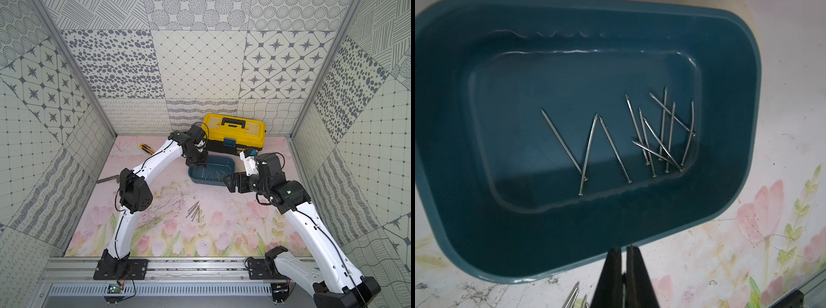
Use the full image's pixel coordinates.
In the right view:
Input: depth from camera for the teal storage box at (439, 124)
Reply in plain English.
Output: I'd say 121 mm.
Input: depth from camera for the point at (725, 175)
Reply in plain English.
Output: I'd say 210 mm.
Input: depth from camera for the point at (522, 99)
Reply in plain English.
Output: I'd say 170 mm.
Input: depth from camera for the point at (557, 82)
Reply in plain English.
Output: I'd say 175 mm.
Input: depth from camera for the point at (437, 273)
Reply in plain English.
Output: I'd say 187 mm.
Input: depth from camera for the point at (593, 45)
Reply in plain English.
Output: I'd say 173 mm.
